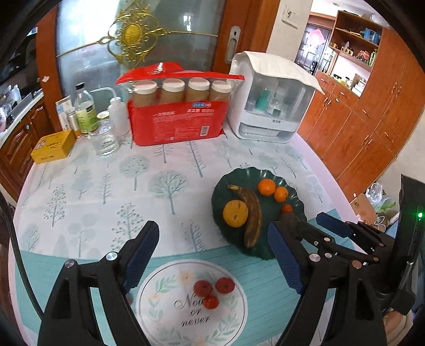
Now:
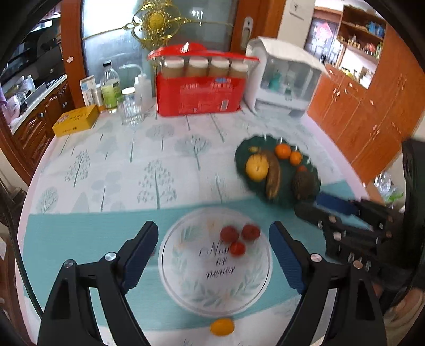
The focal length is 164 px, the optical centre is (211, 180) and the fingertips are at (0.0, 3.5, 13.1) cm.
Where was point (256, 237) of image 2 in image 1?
[230, 291]
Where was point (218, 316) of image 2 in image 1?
out of view
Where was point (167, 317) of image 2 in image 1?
out of view
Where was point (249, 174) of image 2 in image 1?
[226, 220]
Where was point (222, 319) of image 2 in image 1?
out of view
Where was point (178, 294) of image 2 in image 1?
[157, 338]
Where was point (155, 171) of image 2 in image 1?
[128, 216]
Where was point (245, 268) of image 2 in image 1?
[220, 318]
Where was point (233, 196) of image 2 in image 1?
[208, 245]
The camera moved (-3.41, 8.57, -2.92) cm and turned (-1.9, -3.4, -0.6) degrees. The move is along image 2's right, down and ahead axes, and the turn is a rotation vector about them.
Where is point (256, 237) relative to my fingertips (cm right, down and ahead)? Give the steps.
Same point in image 1: (230, 291)
Lens distortion: too large to triangulate
Depth by eye ≈ 27.3 cm
Right of the camera ≈ 8.0 cm
Down from the camera ≈ 10.2 cm
Offset = (right, down, depth) − fingertips = (8.0, 10.2, 27.3) − (0.0, 3.5, 13.1) = (8.0, 6.7, 14.2) cm
Between the fingers? no
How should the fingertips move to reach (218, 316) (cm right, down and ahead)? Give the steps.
Same point in image 1: out of view, so can't triangulate
Depth by eye ≈ 19.9 cm
Right of the camera ≈ 1.1 cm
Down from the camera ≈ 22.3 cm
Offset = (right, down, depth) − fingertips = (1.1, 22.3, 19.9) − (0.0, 3.5, 13.1) = (1.1, 18.8, 6.8) cm
Between the fingers? no
